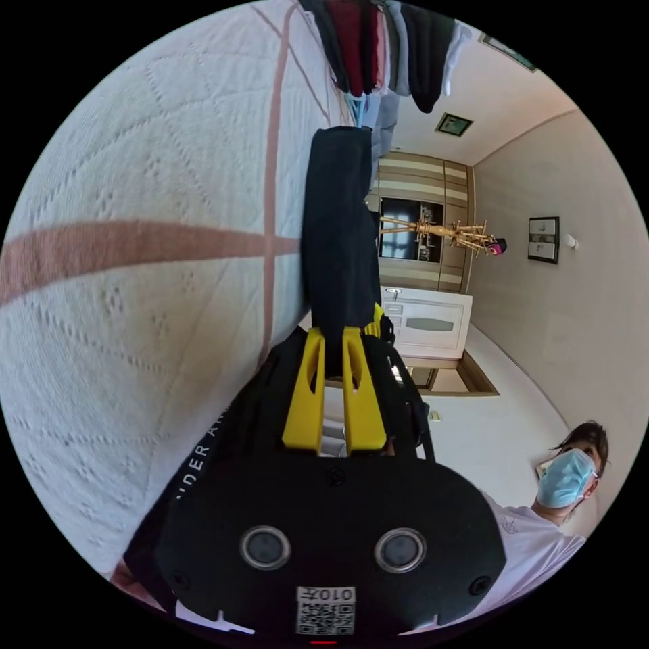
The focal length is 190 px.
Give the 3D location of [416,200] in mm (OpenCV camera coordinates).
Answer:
(1744, -2537, 2908)

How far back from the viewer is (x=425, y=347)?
235.9 cm

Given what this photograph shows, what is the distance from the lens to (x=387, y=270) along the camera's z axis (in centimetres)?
369.4

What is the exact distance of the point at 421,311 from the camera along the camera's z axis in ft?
7.29

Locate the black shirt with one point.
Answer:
(339, 230)

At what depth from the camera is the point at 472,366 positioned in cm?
194.4

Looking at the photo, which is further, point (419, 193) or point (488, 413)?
point (419, 193)

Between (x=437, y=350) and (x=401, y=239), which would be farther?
(x=401, y=239)

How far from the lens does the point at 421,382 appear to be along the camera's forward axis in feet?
11.87

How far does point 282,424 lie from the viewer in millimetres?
67

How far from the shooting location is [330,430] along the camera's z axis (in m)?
1.25

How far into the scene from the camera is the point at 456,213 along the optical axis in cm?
279.1

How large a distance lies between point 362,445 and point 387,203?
13.754 feet

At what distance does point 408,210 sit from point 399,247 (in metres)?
0.80

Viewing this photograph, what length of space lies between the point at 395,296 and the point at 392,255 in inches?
72.76

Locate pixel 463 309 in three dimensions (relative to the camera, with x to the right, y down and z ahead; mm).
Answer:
(1769, -291, 2072)

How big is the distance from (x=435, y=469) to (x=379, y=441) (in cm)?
2.3

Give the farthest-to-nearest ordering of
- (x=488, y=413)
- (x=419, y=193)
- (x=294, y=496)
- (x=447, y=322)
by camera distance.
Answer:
(x=419, y=193)
(x=447, y=322)
(x=488, y=413)
(x=294, y=496)
